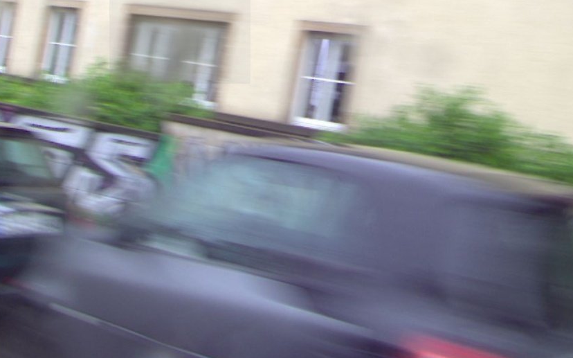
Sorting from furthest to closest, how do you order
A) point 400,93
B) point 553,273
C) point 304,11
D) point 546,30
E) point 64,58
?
point 64,58
point 304,11
point 400,93
point 546,30
point 553,273

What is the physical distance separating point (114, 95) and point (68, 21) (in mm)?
6382

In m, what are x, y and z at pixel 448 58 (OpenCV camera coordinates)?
(2.84, -2.03, 11.80)

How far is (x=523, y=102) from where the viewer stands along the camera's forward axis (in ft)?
36.5

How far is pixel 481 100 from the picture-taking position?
1147 centimetres

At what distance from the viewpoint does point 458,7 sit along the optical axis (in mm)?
11755

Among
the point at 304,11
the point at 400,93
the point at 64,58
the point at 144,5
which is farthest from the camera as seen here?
the point at 64,58

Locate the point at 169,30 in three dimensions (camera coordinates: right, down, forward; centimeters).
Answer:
(-268, -327, 1554)

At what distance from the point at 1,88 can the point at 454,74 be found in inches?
369

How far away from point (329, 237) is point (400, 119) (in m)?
6.72

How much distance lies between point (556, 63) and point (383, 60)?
3029 millimetres

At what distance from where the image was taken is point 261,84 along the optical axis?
13781 millimetres

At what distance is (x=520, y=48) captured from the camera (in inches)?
440

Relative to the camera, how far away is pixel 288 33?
44.4 feet

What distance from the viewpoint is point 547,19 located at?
11.0m

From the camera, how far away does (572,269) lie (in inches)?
107

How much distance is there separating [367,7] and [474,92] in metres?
2.60

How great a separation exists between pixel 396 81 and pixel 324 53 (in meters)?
3.28

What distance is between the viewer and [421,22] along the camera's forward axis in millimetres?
12121

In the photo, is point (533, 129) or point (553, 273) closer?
point (553, 273)

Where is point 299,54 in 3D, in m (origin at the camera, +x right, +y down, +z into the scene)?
(0.25, -2.37, 13.36)

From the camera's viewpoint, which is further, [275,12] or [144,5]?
[144,5]

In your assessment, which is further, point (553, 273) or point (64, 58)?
point (64, 58)
